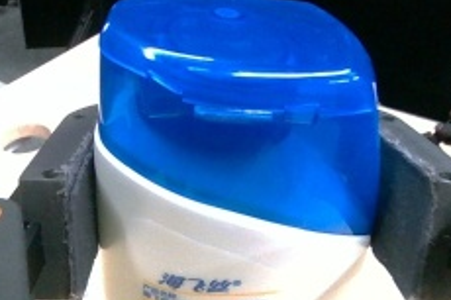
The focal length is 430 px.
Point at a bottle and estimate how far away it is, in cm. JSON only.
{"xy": [238, 130], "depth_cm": 6.6}
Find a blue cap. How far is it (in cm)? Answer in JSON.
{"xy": [240, 99], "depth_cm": 6.6}
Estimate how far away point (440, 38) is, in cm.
58.9
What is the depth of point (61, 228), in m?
0.07
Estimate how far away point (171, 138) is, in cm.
6.9
